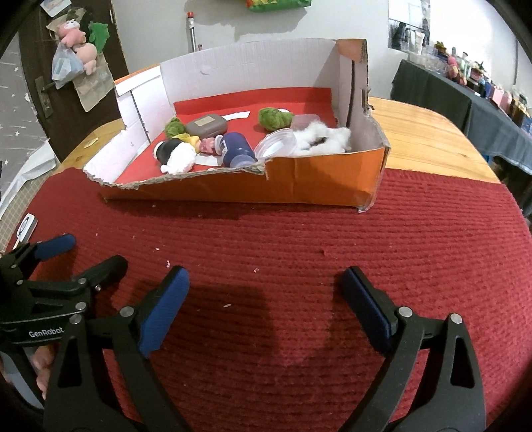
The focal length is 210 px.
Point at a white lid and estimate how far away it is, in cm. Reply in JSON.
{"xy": [279, 143], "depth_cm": 17.8}
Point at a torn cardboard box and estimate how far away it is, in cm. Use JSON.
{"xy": [309, 74], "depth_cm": 23.4}
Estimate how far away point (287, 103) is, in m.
0.272
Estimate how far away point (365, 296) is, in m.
0.079
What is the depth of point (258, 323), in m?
0.100
